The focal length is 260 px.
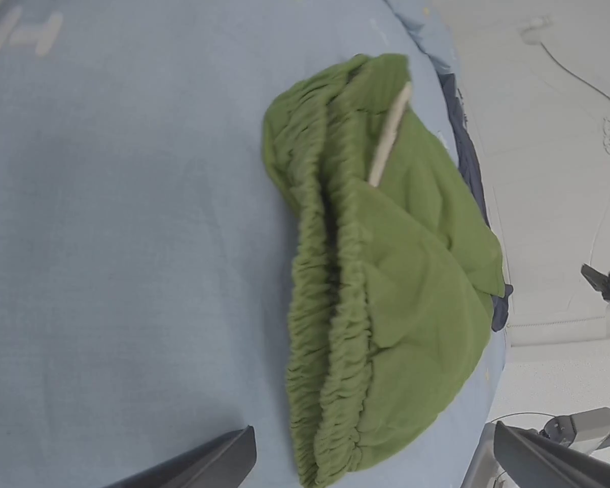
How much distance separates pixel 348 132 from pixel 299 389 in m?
0.108

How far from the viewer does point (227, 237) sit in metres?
0.110

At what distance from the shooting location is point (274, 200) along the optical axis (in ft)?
0.436

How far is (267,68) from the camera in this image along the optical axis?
15.1 centimetres

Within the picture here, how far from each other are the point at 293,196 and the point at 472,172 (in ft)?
2.361

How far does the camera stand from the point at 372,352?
106mm

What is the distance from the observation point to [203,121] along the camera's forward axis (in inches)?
4.49

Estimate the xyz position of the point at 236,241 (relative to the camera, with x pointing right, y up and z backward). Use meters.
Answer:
(-0.029, 0.001, -0.112)

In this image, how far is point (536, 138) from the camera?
2.376 ft

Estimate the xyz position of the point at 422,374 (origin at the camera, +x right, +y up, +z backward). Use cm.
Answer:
(6.2, -7.0, -12.1)

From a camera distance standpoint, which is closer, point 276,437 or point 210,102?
point 276,437

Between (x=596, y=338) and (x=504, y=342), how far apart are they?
1.115 ft

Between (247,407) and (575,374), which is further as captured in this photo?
(575,374)

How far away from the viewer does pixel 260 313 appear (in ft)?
0.365

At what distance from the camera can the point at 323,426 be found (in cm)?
9.0

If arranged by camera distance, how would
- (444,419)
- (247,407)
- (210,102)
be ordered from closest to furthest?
1. (247,407)
2. (210,102)
3. (444,419)

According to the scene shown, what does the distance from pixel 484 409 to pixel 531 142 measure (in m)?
0.954

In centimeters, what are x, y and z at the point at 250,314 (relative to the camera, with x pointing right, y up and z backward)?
(-2.3, -2.8, -10.8)

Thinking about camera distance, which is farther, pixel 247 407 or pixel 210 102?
pixel 210 102

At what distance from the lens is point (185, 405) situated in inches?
3.09

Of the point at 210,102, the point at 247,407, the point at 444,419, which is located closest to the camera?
the point at 247,407

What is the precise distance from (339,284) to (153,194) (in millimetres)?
76

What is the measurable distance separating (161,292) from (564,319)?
1.052 m
